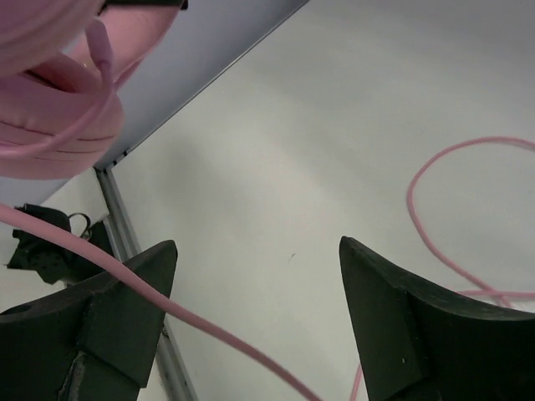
<question>Which direction, left or right, do you sweep the headphones @ x=62, y=117 to get it farther from the gripper, as the camera sees it?</question>
<answer>Left</answer>
<question>If the camera's view of one object were obstructed by the other after lining them up, which would be doing the obstructing, the pink ear cup @ x=136, y=28 or the headphones @ x=62, y=117?</question>
<answer>The headphones</answer>
<question>In a re-render with exponential distance fog, which would show stronger contrast, the pink ear cup @ x=136, y=28 or the headphones @ x=62, y=117?</question>
<answer>The headphones</answer>
<question>From the camera's view, which way would the headphones @ x=62, y=117 have to be slid to move it toward the gripper, left or right?</question>
<answer>Right</answer>
